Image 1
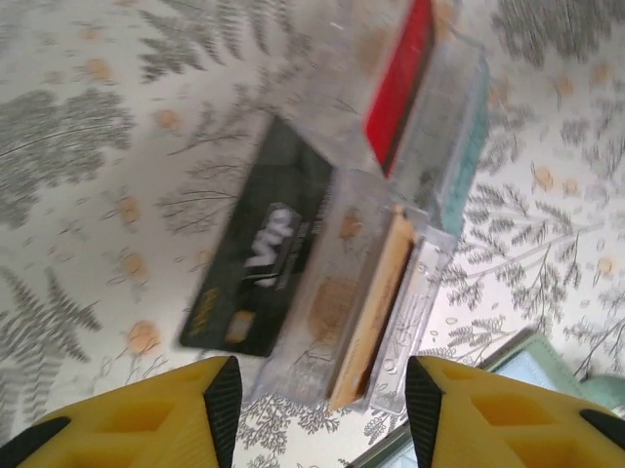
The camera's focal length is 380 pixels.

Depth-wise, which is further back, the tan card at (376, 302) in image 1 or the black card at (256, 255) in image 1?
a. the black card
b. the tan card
b

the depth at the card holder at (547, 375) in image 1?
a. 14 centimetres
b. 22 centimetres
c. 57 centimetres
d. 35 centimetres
b

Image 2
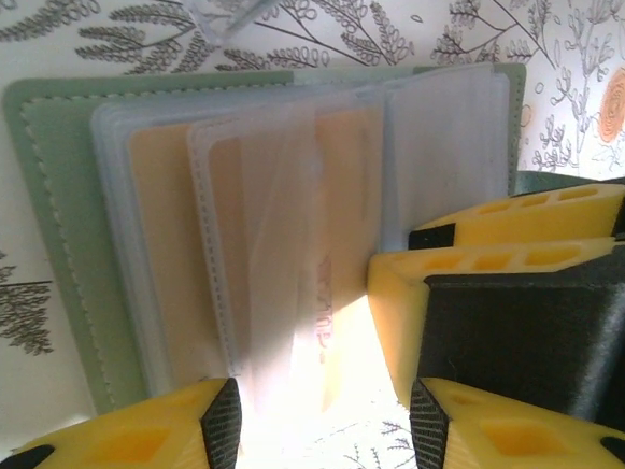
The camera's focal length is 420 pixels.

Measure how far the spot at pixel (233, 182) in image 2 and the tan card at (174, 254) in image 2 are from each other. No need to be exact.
2 centimetres

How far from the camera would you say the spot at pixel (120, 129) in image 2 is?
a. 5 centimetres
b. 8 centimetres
b

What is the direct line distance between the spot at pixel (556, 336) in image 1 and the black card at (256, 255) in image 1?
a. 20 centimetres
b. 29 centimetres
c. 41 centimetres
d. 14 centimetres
a

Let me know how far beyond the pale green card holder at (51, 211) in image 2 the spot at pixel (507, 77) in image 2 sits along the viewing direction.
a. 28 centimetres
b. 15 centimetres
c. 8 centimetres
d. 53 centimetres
c

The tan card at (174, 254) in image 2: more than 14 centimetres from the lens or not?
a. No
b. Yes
a

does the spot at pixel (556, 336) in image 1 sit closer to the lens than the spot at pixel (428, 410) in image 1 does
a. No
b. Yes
a

